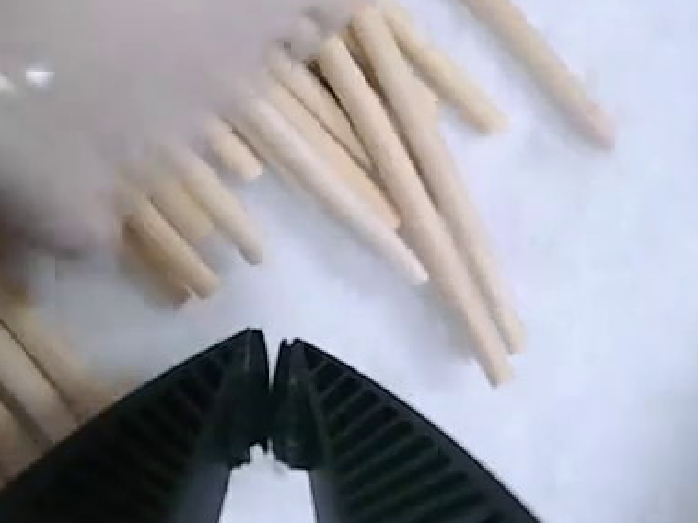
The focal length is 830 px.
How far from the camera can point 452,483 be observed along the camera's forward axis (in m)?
0.097

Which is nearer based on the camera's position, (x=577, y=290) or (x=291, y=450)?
(x=291, y=450)

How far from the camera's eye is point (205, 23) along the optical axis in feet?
0.477

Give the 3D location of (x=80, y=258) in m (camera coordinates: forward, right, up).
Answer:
(0.140, -0.046, 0.000)

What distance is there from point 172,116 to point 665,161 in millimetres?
97

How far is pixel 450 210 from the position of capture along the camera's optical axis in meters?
0.154

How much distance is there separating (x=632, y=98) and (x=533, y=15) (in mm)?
26

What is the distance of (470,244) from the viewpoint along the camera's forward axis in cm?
15.4

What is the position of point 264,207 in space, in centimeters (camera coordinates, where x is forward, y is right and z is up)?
(14.9, -1.5, 1.0)

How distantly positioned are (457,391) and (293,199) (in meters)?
0.046

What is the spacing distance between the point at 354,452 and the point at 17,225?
0.238 feet

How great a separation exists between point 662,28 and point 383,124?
6.3 cm

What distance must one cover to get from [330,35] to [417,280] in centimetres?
4.8

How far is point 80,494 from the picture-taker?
0.093m

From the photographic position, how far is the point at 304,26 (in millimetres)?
150

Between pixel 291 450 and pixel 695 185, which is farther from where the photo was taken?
pixel 695 185

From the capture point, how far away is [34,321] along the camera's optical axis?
0.444ft

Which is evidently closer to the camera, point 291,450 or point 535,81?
point 291,450

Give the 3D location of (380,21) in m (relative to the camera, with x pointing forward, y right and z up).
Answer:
(0.154, 0.006, 0.045)

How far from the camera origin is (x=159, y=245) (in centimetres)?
14.1

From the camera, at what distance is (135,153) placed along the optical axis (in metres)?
0.141
